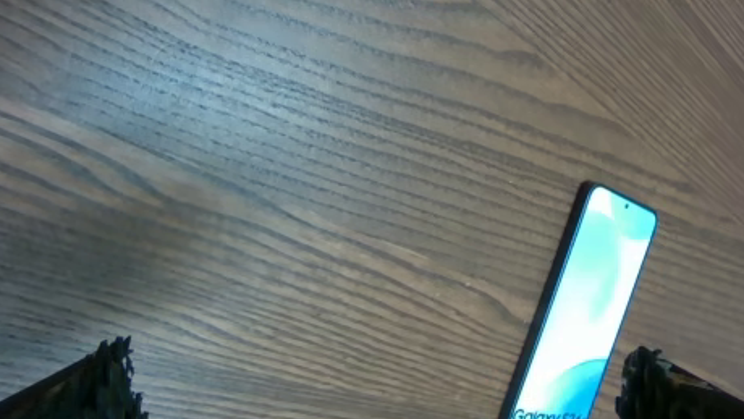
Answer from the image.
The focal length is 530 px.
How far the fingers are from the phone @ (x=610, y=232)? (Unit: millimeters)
Roughly 260 mm

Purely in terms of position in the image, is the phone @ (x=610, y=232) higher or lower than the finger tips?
Higher

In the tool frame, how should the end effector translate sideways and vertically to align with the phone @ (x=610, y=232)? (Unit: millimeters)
Right by 137 mm / down by 86 mm

